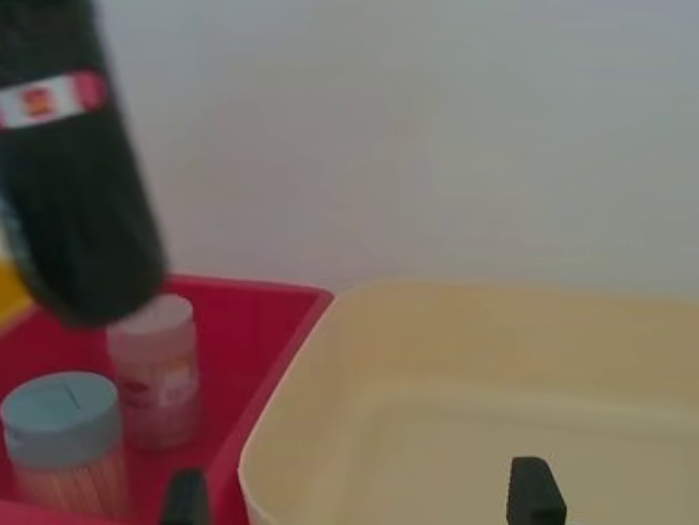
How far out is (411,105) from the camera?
1.456ft

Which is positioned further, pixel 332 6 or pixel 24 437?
pixel 332 6

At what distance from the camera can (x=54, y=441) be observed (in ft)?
0.943

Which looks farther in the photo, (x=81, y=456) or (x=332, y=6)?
(x=332, y=6)

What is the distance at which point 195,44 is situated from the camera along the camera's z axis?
46.3cm

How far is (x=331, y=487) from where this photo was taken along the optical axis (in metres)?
0.382

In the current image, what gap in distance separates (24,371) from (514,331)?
0.292m

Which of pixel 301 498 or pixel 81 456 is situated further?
pixel 301 498

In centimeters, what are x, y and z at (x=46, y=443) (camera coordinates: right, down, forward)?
(-12.5, 7.4, 28.7)

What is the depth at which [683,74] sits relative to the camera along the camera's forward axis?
39.9 cm

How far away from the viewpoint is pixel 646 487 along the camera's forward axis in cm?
36.5

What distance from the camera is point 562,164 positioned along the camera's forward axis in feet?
1.428

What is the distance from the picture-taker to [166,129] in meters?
0.494

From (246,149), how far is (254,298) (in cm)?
10.3

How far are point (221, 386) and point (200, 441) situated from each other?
55 millimetres

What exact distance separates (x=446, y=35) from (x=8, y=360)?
0.311 meters

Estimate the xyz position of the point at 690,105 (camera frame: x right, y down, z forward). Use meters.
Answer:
(0.184, -0.084, 0.404)
